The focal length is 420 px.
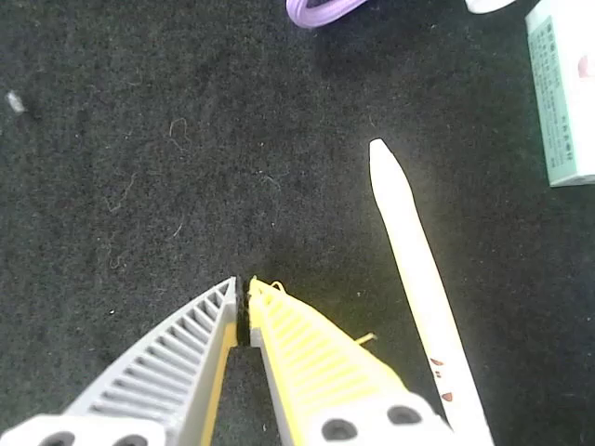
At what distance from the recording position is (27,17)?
19.1cm

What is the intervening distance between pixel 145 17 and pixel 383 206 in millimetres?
133

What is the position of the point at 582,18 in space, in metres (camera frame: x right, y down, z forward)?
(0.108, -0.073, 0.153)

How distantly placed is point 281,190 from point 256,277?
0.037 m

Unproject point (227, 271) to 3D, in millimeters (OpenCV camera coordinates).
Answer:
(-24, 22, 172)

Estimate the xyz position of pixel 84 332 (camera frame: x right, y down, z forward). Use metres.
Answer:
(-0.082, 0.046, 0.172)

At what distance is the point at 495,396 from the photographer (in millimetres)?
158

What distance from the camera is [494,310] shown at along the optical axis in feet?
0.530

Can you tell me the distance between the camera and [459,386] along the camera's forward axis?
0.475 feet

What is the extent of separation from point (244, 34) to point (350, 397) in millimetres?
155

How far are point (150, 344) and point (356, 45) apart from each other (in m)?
0.143

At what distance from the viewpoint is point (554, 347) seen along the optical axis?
0.519 feet

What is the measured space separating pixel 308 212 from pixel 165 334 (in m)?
0.084

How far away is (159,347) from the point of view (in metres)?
0.099

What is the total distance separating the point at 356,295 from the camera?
0.548ft

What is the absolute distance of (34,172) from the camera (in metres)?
0.182

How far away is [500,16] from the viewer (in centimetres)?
17.6

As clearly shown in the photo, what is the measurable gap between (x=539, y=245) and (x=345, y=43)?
0.369 ft
